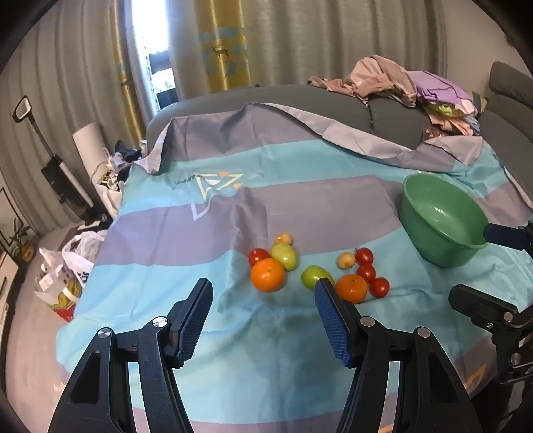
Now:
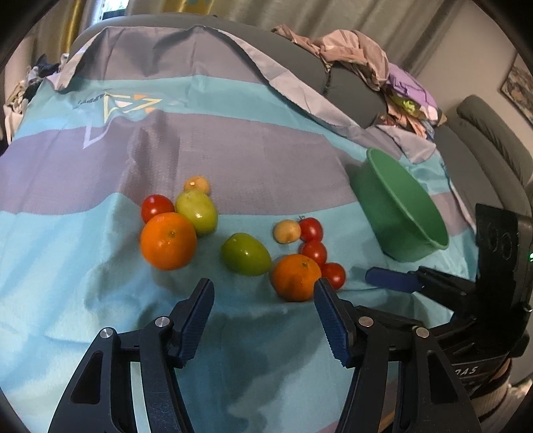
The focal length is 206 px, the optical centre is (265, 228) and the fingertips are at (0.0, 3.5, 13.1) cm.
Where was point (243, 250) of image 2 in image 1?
[313, 275]
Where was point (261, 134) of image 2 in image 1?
[323, 189]
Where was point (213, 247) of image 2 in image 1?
[296, 276]
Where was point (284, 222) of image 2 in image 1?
[343, 254]
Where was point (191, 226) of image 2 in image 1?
[281, 265]
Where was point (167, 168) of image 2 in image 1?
[261, 230]
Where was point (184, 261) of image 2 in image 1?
[279, 286]
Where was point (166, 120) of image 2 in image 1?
[252, 194]
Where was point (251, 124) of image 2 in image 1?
[315, 183]
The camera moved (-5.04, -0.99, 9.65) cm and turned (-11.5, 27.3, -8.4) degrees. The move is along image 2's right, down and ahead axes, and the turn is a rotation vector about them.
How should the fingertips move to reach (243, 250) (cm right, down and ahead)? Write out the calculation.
In image 1: (313, 275)
Lens distortion: too large to triangulate
Estimated depth ≈ 16.4 cm
Right of the camera = (x - centre x) · depth / focal length = (243 - 265) · 16.4 / 206 = -1.8 cm
Down from the camera = (y - centre y) · depth / focal length = (250 - 228) · 16.4 / 206 = 1.8 cm
Offset = (right, down, depth) - fingertips = (-1.8, 1.8, 16.4) - (0.0, 3.5, 13.1) = (-1.8, -1.7, 3.3) cm
Between the fingers? no
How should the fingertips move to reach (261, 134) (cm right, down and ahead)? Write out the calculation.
In image 1: (323, 189)
Lens distortion: too large to triangulate
Estimated depth ≈ 29.0 cm
Right of the camera ≈ -0.7 cm
Down from the camera ≈ -14.4 cm
Offset = (right, down, depth) - fingertips = (-0.7, -14.4, 29.0) - (0.0, 3.5, 13.1) = (-0.7, -17.9, 15.9) cm
Between the fingers? no
